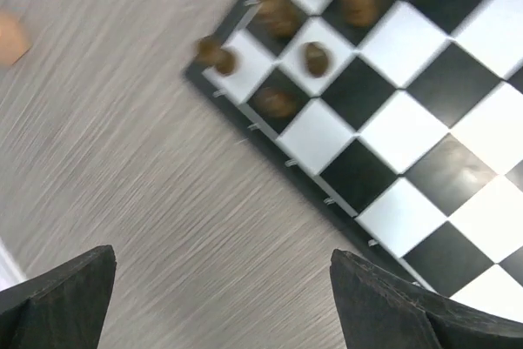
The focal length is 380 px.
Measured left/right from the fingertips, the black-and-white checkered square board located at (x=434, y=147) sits 11 cm right.
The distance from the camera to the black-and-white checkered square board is 19 cm.
